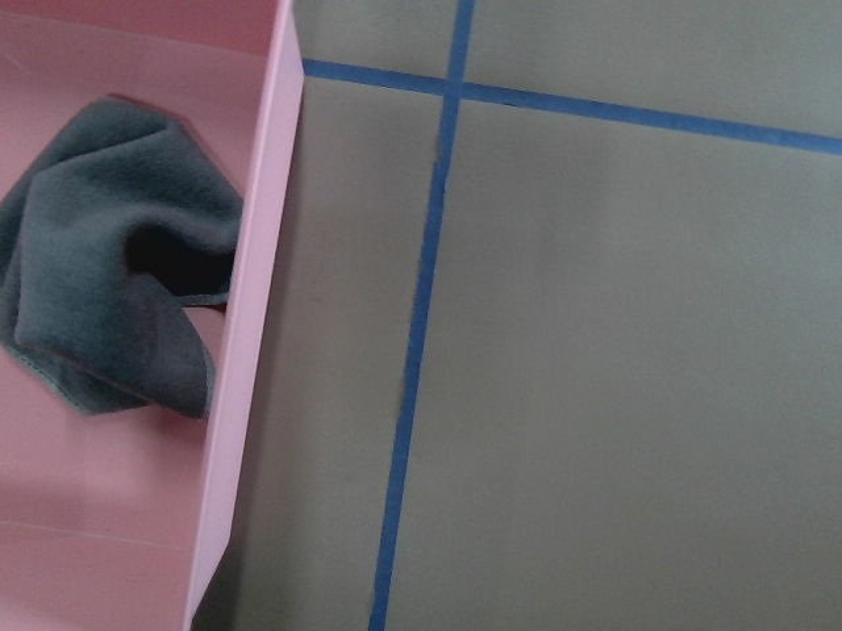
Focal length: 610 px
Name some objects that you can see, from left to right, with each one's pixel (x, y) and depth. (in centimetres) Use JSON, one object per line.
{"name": "pink plastic bin", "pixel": [109, 522], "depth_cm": 36.9}
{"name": "dark gray cloth", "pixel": [123, 224], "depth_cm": 31.4}

